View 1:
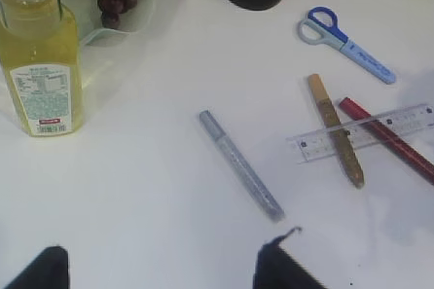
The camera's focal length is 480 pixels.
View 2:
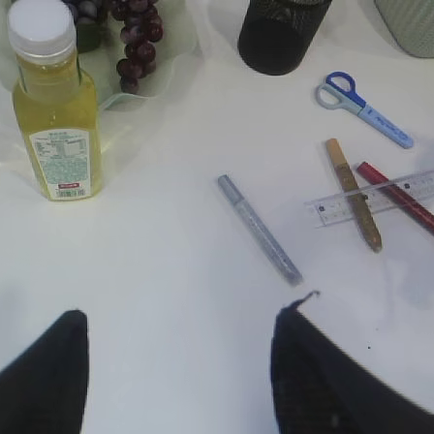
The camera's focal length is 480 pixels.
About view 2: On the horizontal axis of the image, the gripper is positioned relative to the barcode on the right.
